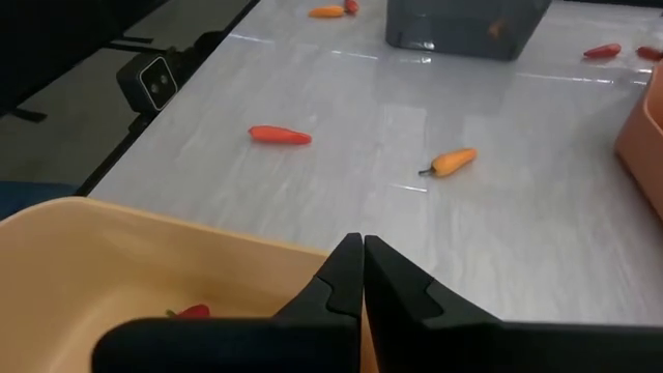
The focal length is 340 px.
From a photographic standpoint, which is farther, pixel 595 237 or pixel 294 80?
pixel 294 80

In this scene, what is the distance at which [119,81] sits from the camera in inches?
12.52

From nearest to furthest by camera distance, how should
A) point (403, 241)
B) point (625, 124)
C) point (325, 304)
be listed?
1. point (325, 304)
2. point (403, 241)
3. point (625, 124)

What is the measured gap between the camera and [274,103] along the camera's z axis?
368 millimetres

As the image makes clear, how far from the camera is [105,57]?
2018mm

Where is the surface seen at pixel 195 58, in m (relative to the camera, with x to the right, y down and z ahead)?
(-0.174, -0.165, 0.426)

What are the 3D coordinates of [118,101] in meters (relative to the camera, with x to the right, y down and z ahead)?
(-1.106, -0.452, 1.731)

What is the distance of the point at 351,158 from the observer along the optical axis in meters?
0.316

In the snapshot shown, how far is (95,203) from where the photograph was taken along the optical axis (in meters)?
0.172

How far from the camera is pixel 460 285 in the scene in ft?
0.774

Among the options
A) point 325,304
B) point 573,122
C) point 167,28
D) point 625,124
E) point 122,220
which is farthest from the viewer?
point 167,28

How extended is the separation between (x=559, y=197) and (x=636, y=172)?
0.077 meters

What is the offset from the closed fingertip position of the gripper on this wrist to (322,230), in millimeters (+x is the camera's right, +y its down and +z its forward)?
(-18, 14, 154)

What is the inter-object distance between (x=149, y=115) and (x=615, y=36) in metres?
0.647

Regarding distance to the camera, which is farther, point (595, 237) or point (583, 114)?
point (583, 114)

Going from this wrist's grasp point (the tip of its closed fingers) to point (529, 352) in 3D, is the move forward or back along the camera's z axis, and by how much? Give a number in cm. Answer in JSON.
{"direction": "back", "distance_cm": 7.3}

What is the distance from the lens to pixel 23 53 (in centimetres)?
171.0

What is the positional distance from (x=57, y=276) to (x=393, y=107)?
12.48 inches

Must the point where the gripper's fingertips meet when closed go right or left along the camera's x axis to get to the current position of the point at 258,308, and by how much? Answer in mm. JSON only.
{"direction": "left", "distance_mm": 55}

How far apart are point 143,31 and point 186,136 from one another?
2.432 metres

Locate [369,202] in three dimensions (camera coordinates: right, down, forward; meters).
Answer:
(0.031, 0.012, 0.282)

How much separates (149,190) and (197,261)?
135 millimetres

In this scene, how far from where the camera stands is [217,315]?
21.0 cm

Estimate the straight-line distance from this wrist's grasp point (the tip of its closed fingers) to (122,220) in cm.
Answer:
13.5

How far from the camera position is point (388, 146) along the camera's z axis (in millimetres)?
327

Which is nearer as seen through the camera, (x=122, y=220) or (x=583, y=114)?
(x=122, y=220)

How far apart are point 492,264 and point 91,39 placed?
259.0 cm
